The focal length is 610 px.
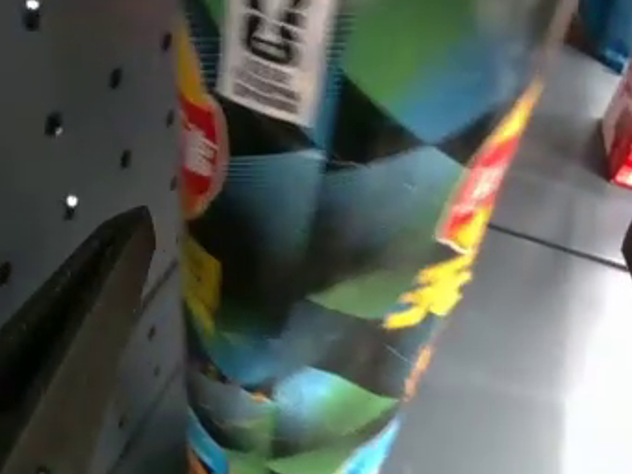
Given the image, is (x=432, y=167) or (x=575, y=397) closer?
(x=432, y=167)

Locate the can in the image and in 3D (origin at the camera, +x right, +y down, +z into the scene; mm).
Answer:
[341, 258], at (5, 4, 109)

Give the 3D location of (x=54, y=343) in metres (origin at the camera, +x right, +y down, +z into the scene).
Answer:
(-0.037, 0.015, 0.088)

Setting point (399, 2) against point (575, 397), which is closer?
point (399, 2)

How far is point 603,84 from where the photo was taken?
496mm

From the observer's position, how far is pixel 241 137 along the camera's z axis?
0.100 meters

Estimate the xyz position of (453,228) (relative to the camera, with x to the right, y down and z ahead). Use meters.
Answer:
(0.026, -0.001, 0.113)

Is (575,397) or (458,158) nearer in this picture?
(458,158)

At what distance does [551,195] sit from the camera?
1.230 feet

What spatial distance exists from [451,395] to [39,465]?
0.640 feet

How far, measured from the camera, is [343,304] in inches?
4.59

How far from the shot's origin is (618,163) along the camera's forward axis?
0.396 metres

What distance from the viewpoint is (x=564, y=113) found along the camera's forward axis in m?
0.450

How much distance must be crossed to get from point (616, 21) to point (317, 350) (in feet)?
1.597

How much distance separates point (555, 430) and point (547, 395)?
0.058 ft

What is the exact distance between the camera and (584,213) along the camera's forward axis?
1.208 feet

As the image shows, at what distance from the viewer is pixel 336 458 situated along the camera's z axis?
6.07 inches

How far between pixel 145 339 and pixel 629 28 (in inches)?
18.33
